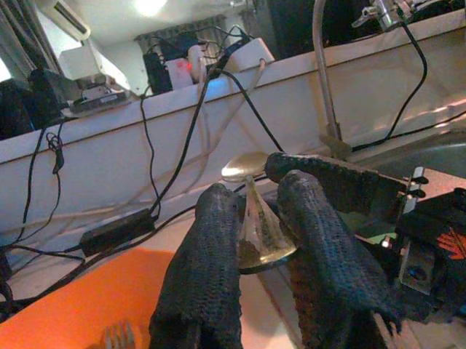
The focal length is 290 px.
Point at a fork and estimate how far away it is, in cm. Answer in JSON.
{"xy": [119, 337], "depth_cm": 27.7}
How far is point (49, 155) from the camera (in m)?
0.525
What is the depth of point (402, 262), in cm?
12.1
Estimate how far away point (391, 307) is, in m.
0.057
